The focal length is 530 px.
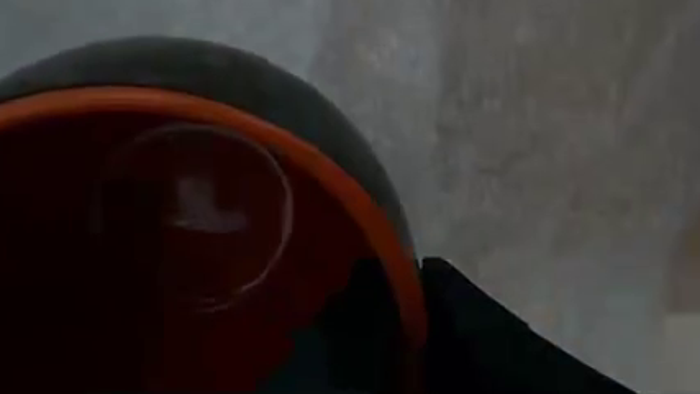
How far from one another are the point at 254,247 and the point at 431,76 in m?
0.089

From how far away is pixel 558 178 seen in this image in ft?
0.623

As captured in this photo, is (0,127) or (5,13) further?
(5,13)

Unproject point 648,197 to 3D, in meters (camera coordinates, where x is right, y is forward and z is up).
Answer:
(0.108, 0.192, 0.000)

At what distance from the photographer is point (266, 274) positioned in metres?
0.145

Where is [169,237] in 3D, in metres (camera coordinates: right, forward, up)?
(-0.048, 0.142, -0.011)

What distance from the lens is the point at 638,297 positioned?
0.193 metres

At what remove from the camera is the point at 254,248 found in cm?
14.5

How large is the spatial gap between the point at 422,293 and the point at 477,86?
0.125 m

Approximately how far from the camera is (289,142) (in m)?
0.072

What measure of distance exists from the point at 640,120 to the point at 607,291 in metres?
0.063

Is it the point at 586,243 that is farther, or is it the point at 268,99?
the point at 586,243

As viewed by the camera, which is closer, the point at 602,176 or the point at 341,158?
the point at 341,158

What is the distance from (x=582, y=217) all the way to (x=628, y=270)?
2.6cm

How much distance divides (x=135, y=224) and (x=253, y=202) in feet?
0.103

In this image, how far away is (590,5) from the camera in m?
0.190

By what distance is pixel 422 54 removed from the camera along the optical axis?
0.186 m

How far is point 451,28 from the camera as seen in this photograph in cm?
18.7

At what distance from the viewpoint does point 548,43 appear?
7.44 inches

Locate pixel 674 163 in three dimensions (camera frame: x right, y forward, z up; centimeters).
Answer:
(11.8, 19.2, 1.2)

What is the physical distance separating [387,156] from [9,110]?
130 mm
